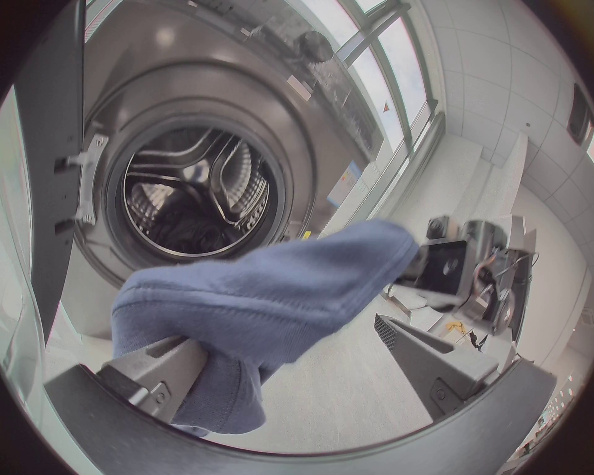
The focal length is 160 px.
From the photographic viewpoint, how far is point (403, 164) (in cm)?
182.4

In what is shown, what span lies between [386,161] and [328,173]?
195.2 cm

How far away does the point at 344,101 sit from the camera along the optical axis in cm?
23.3

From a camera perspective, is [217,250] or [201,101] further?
[217,250]

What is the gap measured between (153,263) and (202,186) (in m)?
0.30

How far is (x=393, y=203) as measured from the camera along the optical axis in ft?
6.18

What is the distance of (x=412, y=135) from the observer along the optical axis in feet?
5.40

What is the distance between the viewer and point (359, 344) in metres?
0.91

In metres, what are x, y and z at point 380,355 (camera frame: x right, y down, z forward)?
(0.600, 0.852, 0.904)

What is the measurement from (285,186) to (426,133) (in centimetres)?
267.7

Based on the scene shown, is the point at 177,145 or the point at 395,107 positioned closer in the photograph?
the point at 177,145

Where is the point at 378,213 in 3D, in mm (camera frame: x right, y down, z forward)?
(1079, -304, 1970)

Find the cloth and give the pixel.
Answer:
[266,290]

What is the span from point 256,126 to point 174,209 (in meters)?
0.39

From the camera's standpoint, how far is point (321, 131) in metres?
0.26

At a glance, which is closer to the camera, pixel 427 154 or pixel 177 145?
pixel 177 145

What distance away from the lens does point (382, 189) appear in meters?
1.84

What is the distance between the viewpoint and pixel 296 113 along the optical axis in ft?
0.72
